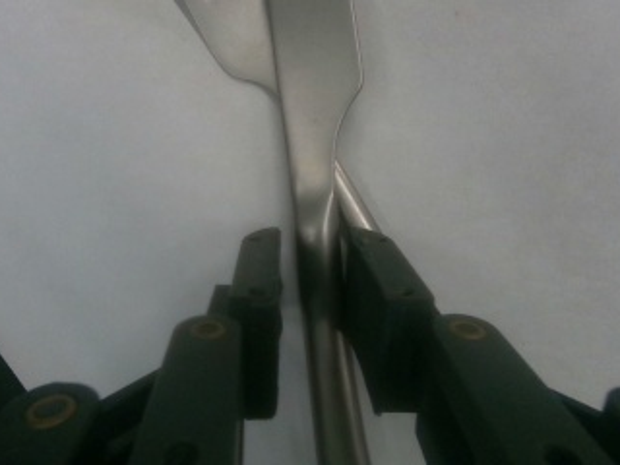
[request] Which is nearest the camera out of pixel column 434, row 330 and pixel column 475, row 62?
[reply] Comparing pixel column 434, row 330 with pixel column 475, row 62, the nearer to the camera is pixel column 434, row 330.
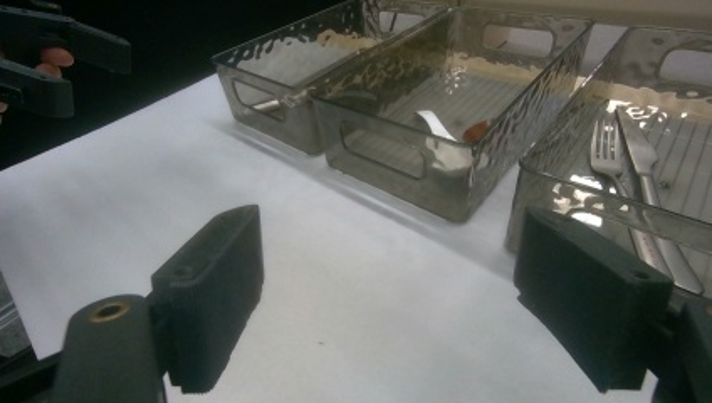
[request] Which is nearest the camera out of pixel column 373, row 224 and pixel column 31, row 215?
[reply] Comparing pixel column 373, row 224 with pixel column 31, row 215, the nearer to the camera is pixel column 373, row 224.
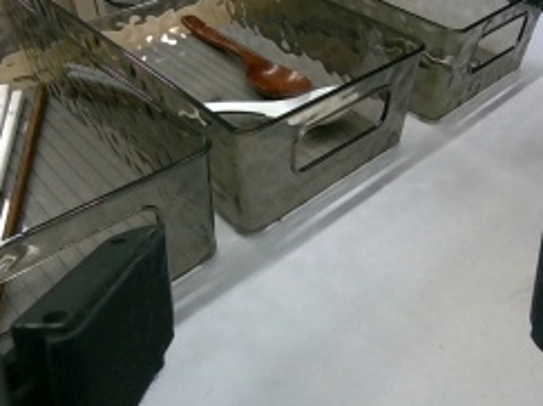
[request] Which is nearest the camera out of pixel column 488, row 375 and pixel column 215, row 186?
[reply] Comparing pixel column 488, row 375 with pixel column 215, row 186, the nearer to the camera is pixel column 488, row 375.
